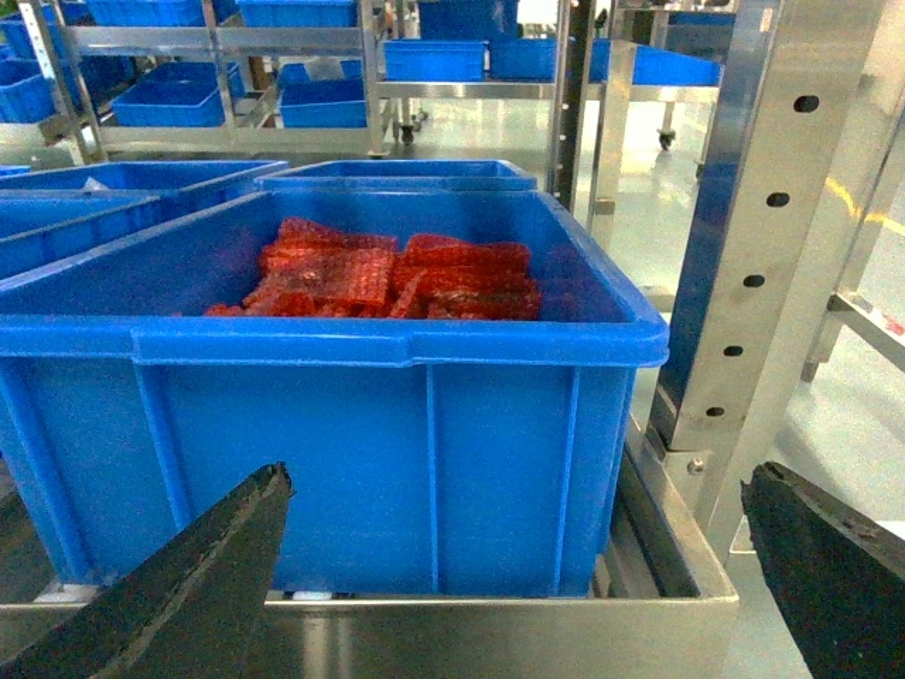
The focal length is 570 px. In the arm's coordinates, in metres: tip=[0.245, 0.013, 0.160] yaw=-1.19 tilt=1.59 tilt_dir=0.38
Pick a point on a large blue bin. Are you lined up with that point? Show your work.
Large blue bin: pixel (450, 449)
Where the gripper would land, going straight down: below the image
Gap right in the image ≈ -0.017 m
Gap up in the image ≈ 0.138 m
Image right, in the arm's axes = (cos(yaw), sin(yaw)) = (cos(-1.19), sin(-1.19)) = (0.372, -0.928)
Image up, in the arm's axes = (-sin(yaw), cos(yaw)) = (0.928, 0.372)
Move = gap right × image right + gap up × image up = -0.017 × (0.372, -0.928) + 0.138 × (0.928, 0.372) = (0.122, 0.067) m
Goal = tip + move = (0.245, 0.013) + (0.122, 0.067) = (0.367, 0.080) m
Length of the move = √(0.122² + 0.067²) = 0.139 m
Lined up (within 0.02 m)? 0.139 ≥ 0.02, so no
